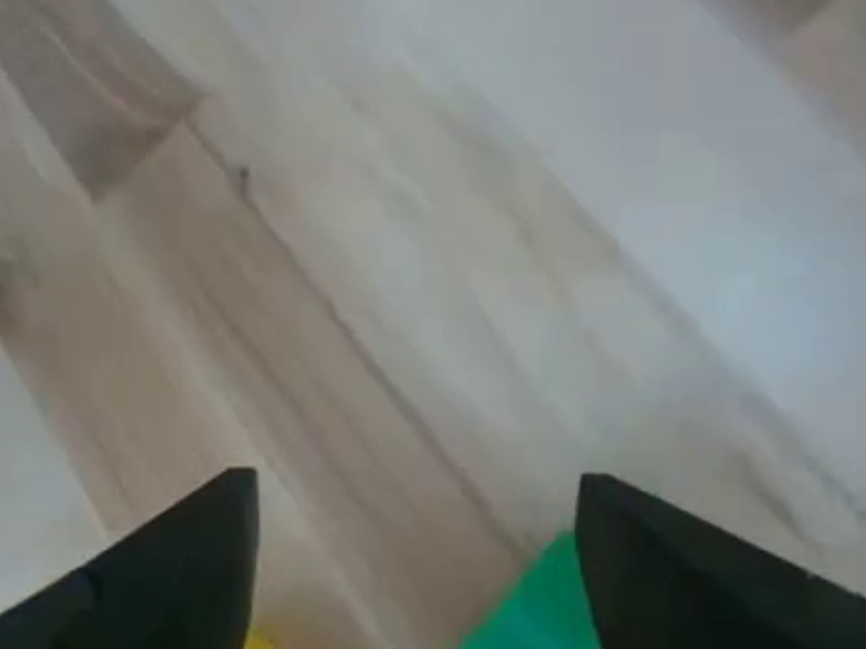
1. What's the fingertip-to-target distance if the target is the green stapler at (x=524, y=642)? Tell me briefly.
It's 4.6 centimeters.
